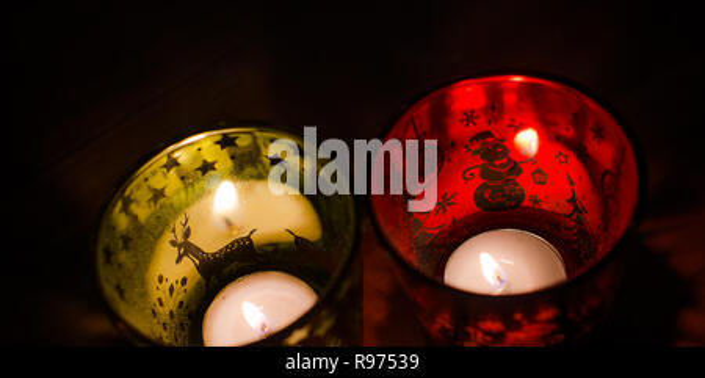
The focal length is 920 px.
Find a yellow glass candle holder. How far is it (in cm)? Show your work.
Position in the image: (216, 237)
Opposite edges: (97, 265), (351, 206)
Apparent size = √((351 − 97)² + (265 − 206)²) = 261 px
Physical size ≈ 8.0 cm
Depth = focal length × physical size / apparent size = 920 × 8.0 / 261 = 28.2 cm
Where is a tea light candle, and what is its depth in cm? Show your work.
Position in the image: (505, 264)
Opposite edges: (445, 265), (561, 261)
Apparent size = √((561 − 445)² + (265 − 261)²) = 116 px
Physical size ≈ 3.6 cm
Depth = focal length × physical size / apparent size = 920 × 3.6 / 116 = 28.6 cm
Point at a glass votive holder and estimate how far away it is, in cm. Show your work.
Position in the image: (511, 210)
Opposite edges: (489, 342), (533, 79)
Apparent size = √((533 − 489)² + (342 − 79)²) = 267 px
Physical size ≈ 8.1 cm
Depth = focal length × physical size / apparent size = 920 × 8.1 / 267 = 27.9 cm
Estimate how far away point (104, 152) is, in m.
0.308
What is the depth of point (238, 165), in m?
0.284
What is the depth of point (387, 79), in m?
0.314
